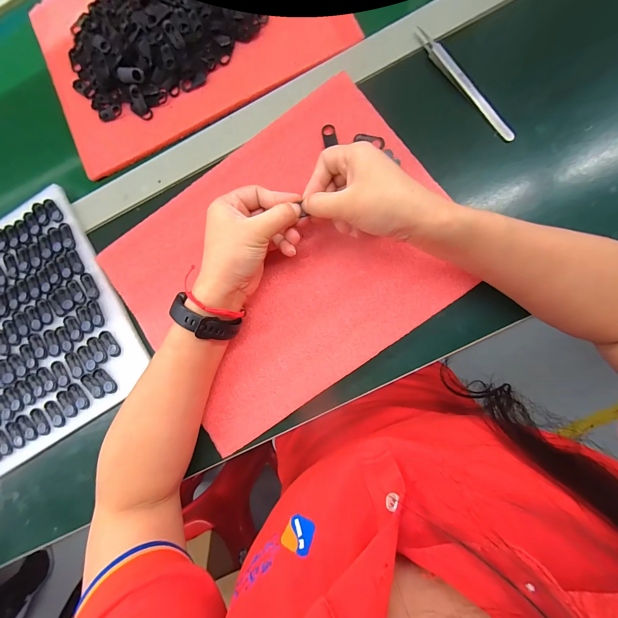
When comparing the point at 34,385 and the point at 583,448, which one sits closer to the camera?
the point at 583,448

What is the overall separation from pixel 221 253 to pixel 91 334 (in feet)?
0.65

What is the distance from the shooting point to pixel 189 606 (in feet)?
0.57

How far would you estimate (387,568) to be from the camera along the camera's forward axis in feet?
0.49

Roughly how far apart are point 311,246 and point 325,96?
15.5 centimetres

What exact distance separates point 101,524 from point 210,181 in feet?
1.06

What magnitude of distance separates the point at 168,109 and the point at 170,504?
0.41 m

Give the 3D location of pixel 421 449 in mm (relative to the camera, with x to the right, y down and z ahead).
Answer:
(91, 113, 220)

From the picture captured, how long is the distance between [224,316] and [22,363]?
0.26 meters

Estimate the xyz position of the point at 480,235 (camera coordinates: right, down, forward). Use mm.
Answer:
(127, -54, 202)

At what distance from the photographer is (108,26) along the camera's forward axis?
12.24 inches

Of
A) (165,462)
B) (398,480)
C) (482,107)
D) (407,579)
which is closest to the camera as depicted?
(407,579)

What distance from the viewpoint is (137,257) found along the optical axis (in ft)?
0.98

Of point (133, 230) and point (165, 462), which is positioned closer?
point (165, 462)

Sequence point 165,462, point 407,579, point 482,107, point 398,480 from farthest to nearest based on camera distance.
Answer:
point 482,107
point 165,462
point 398,480
point 407,579

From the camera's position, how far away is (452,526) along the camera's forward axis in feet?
0.48

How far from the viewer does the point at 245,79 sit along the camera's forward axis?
30.4 centimetres

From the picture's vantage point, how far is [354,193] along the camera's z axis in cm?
20.4

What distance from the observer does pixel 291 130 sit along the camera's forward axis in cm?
28.4

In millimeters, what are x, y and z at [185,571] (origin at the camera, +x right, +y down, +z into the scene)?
(-87, 184, 191)

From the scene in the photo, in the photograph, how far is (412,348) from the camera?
10.97 inches

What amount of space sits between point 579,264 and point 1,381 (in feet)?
1.82

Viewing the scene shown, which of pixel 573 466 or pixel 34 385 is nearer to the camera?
pixel 573 466
